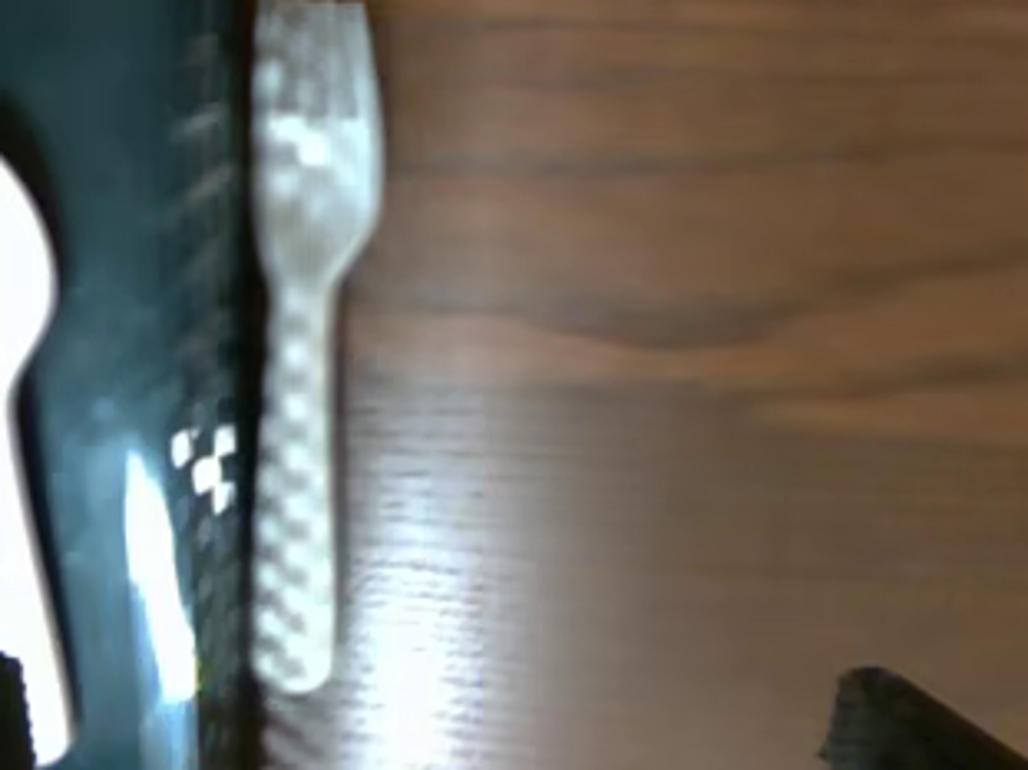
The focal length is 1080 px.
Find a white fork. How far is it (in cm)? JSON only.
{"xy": [315, 77], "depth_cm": 21.0}
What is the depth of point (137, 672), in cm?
27.2
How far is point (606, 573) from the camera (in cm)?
24.6
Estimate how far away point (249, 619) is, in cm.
25.4
